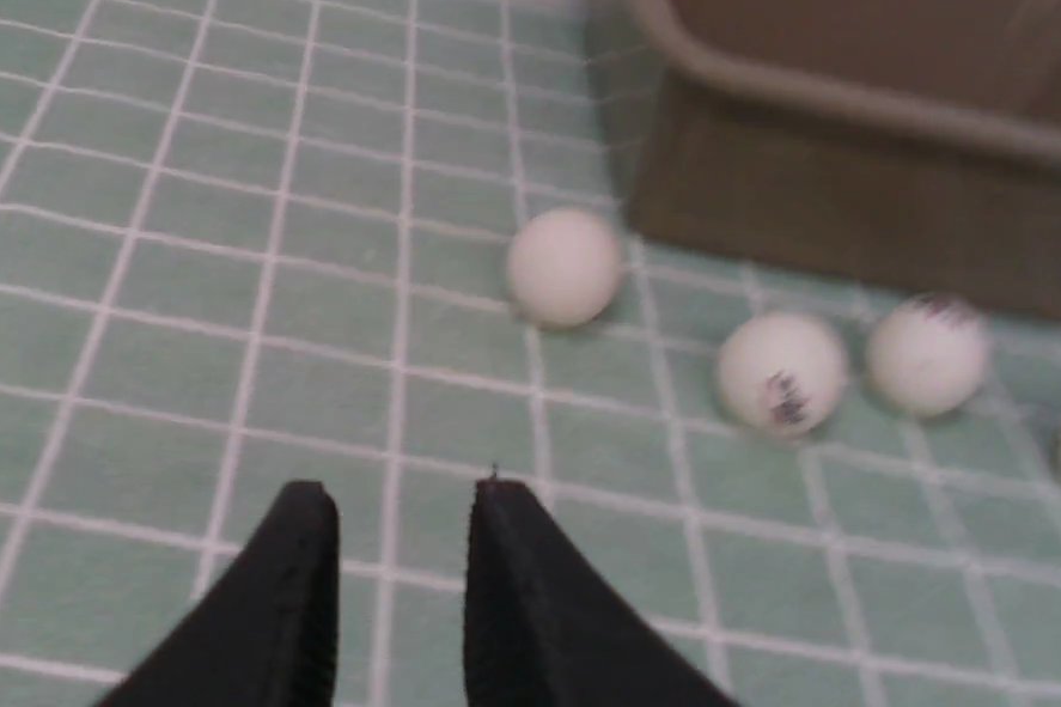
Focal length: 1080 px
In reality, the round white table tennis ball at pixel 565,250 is 0.039 m wide.
